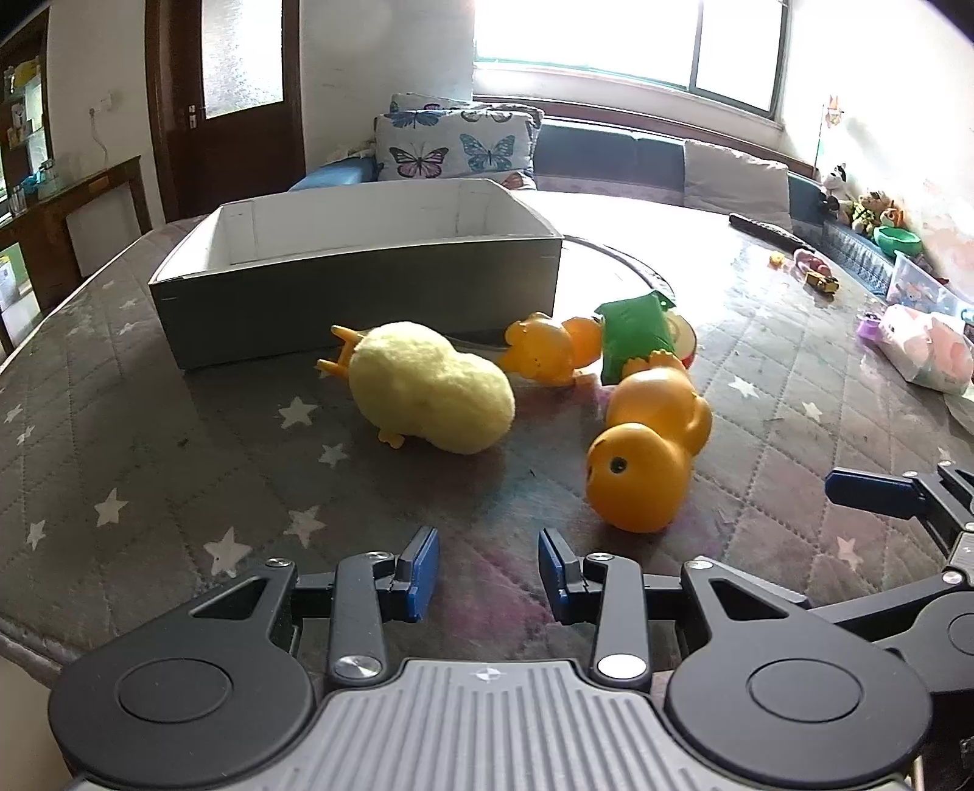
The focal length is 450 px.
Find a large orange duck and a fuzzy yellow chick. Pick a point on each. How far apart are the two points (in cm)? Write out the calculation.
Large orange duck: pixel (646, 463), depth: about 18.1 cm
Fuzzy yellow chick: pixel (430, 390), depth: about 19.6 cm
Offset across the image: about 9.7 cm
Depth offset = 19.6 - 18.1 = 1.5 cm
Straight-line distance = sqrt(offset across the image^2 + depth offset^2) = sqrt(9.7^2 + 1.5^2) = 9.8 cm
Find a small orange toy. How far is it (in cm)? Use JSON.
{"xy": [542, 350], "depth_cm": 25.6}
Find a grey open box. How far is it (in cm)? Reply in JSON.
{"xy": [360, 292], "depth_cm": 26.3}
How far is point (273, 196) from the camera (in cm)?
35.6
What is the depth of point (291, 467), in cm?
21.2
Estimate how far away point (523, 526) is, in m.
0.196
